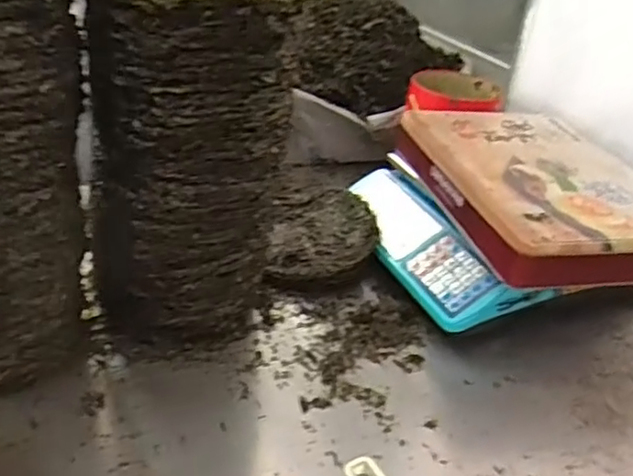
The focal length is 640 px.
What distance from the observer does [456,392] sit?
72.8cm

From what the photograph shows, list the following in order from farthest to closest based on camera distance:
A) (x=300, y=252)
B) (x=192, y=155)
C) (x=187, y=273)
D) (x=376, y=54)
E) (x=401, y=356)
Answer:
(x=376, y=54) → (x=300, y=252) → (x=401, y=356) → (x=187, y=273) → (x=192, y=155)

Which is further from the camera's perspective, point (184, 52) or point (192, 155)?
point (192, 155)

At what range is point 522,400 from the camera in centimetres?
72.2

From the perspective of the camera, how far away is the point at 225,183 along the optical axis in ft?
2.05

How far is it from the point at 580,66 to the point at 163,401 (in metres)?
1.00

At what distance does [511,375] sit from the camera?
753 millimetres

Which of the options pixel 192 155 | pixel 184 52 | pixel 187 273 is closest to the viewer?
pixel 184 52

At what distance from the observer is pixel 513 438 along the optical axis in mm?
668

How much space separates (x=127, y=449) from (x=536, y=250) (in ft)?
1.51

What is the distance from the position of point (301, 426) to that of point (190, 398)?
11.8cm

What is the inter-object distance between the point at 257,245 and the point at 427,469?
0.951 feet

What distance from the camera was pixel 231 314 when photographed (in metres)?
0.74

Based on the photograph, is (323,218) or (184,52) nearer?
(184,52)

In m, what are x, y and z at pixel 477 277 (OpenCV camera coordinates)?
(0.201, 0.049, 0.796)

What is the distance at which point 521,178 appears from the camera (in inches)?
32.92

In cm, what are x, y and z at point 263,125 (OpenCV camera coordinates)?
(-5.1, -10.9, 61.5)

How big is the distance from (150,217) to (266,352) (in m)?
0.21

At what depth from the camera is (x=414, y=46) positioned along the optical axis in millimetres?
1295

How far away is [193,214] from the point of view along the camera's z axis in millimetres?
634

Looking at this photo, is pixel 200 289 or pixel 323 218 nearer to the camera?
pixel 200 289

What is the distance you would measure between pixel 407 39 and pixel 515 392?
2.577 feet

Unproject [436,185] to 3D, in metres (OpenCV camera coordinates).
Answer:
(0.166, -0.073, 0.879)
